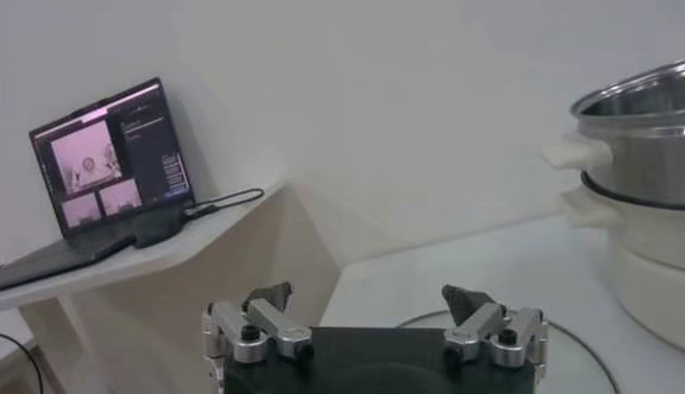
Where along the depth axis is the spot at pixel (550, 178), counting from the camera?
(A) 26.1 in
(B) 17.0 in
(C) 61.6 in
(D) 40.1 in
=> (A) 26.1 in
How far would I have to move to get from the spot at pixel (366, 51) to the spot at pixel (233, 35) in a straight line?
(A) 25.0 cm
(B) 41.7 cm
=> (A) 25.0 cm
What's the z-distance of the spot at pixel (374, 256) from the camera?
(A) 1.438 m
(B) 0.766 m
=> (B) 0.766 m
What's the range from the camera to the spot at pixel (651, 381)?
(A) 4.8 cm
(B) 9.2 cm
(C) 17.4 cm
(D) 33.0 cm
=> (D) 33.0 cm
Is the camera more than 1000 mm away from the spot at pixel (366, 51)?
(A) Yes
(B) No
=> (B) No
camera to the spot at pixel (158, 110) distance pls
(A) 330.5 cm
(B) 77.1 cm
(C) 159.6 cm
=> (B) 77.1 cm
